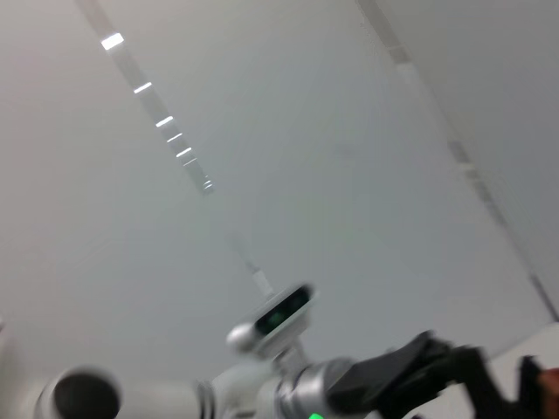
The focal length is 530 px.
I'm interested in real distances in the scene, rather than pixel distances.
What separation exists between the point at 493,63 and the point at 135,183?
591 millimetres

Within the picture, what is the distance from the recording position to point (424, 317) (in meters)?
0.903

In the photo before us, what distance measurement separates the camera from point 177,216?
0.874 meters

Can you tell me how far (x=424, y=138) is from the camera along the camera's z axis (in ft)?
2.975

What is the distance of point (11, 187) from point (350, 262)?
1.845 feet

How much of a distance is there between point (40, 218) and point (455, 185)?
688 millimetres

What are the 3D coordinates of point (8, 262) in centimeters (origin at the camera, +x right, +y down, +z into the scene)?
(-44.1, 8.2, 85.0)

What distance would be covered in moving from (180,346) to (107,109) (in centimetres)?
40.5

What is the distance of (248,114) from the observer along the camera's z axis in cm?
88.5

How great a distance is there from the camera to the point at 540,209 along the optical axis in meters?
0.866

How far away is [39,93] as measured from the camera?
853 mm

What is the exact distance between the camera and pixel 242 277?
882 millimetres

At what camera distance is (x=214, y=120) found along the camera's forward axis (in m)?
0.880

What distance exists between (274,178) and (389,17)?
13.48 inches

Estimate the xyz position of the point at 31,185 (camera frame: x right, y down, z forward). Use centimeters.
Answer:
(-40.7, -4.1, 85.4)

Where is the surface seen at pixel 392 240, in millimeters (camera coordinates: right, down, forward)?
(182, 50, 901)

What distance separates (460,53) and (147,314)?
65.6cm

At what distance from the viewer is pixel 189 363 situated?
87.4 centimetres
